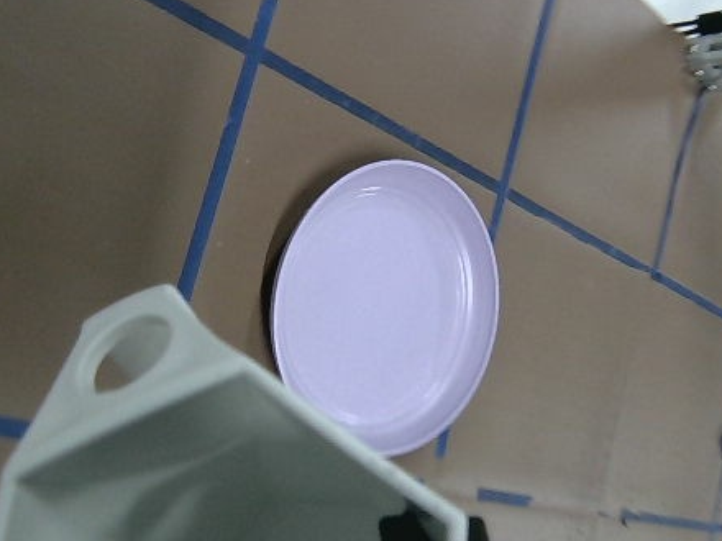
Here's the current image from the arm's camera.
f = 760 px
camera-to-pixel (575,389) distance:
75.9 centimetres
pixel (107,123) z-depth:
41.9 centimetres
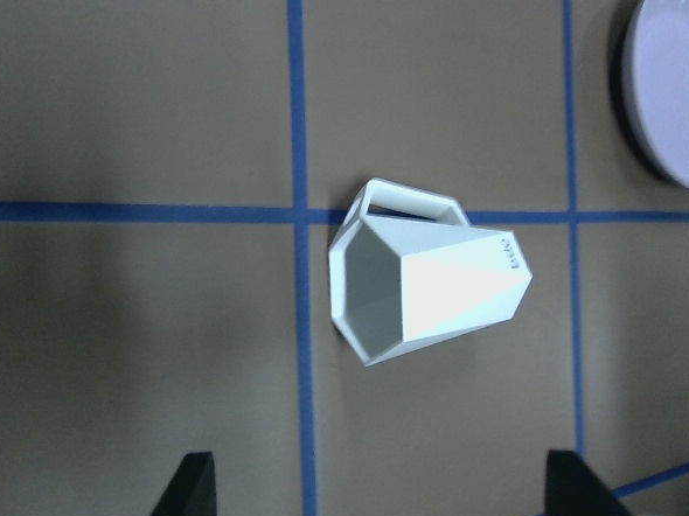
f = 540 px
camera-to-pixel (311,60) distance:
35.1 centimetres
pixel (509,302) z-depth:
33.3 centimetres
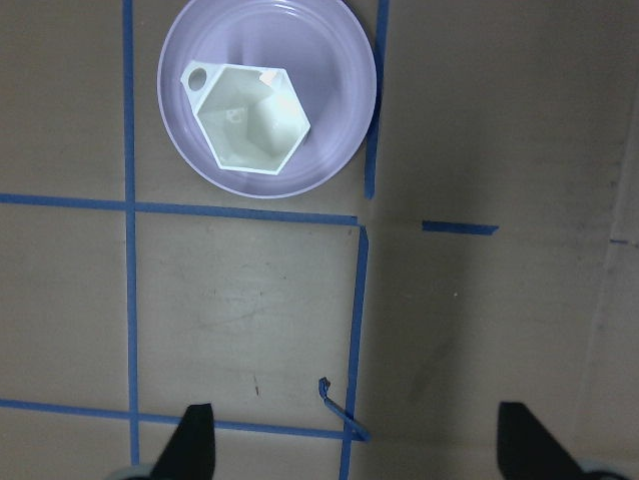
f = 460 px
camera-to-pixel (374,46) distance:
43.0 centimetres
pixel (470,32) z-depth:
42.2 centimetres
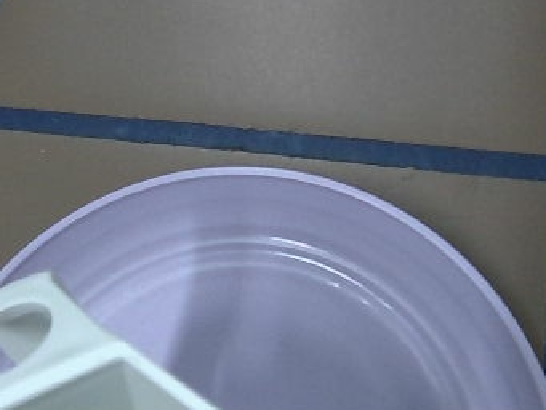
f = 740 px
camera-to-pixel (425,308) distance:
23.7 centimetres
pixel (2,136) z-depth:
29.7 centimetres
